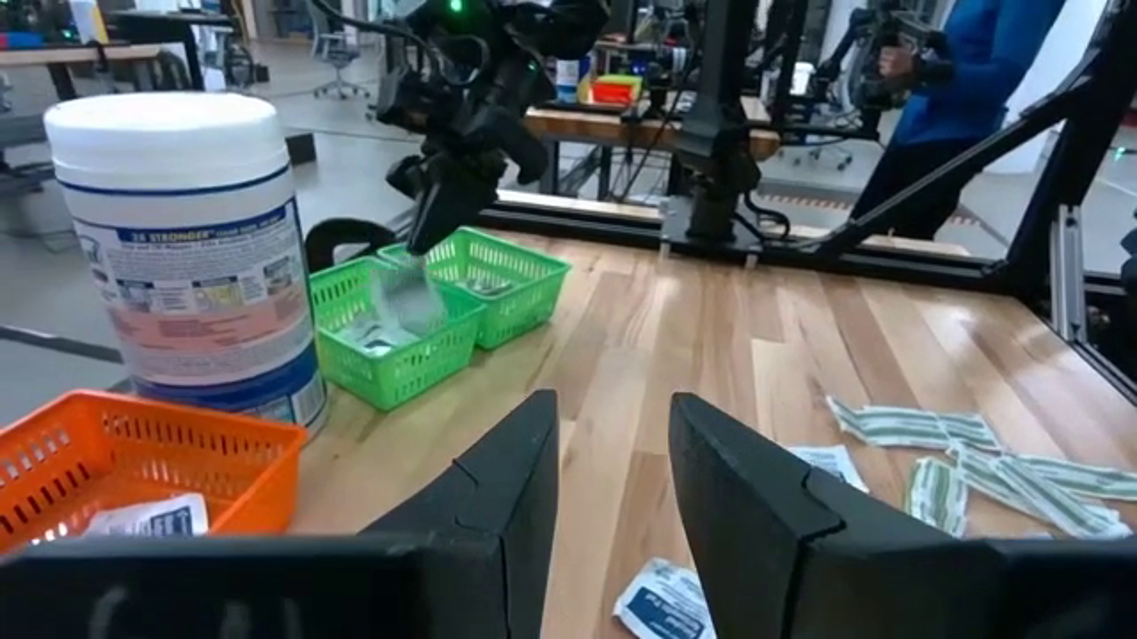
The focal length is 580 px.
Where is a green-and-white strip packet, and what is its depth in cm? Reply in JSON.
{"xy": [937, 489], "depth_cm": 38.0}
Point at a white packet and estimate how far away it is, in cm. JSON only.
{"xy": [661, 611], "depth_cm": 29.3}
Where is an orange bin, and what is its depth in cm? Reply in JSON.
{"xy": [109, 451], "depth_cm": 34.4}
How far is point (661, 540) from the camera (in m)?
0.334
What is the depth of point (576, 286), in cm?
64.2
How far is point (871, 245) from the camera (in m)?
0.757
